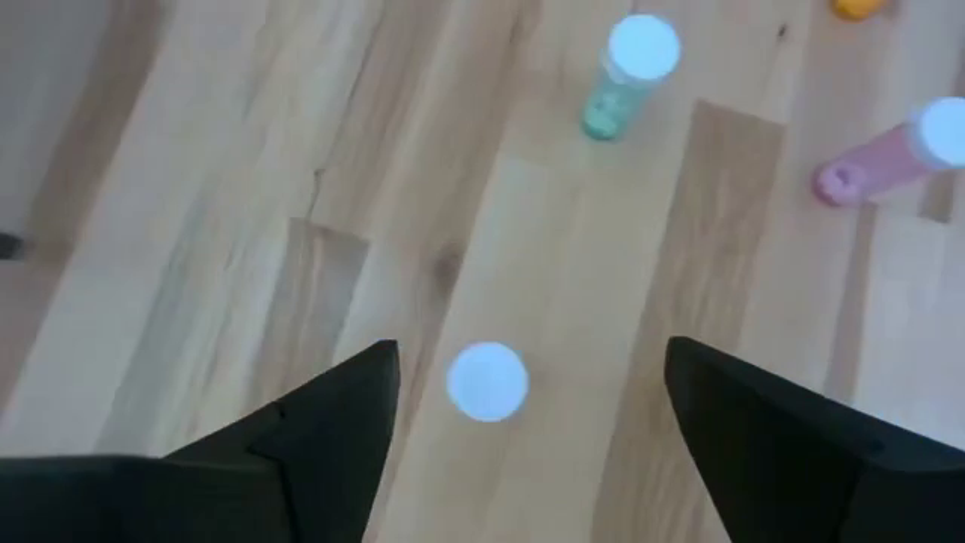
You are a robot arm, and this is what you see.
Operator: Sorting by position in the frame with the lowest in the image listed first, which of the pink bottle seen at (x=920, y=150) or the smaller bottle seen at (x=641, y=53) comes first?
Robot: the pink bottle
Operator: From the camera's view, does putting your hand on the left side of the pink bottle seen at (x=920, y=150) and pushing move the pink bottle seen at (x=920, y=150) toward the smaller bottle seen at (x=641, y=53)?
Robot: no
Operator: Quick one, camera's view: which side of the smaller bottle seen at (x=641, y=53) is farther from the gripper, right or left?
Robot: right
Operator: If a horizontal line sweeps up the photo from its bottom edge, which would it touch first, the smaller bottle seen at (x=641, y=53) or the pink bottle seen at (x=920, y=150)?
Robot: the pink bottle
